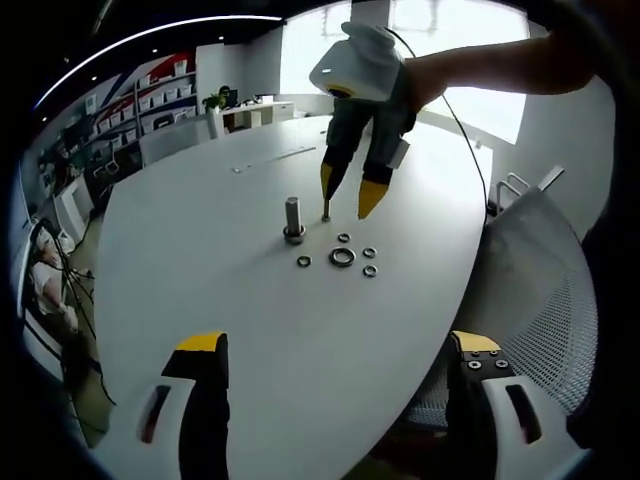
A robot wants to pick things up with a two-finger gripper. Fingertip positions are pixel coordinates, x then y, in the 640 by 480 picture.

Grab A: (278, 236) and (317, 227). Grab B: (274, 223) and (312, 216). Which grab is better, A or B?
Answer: B

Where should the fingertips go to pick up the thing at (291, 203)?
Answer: [[275, 220], [310, 216]]

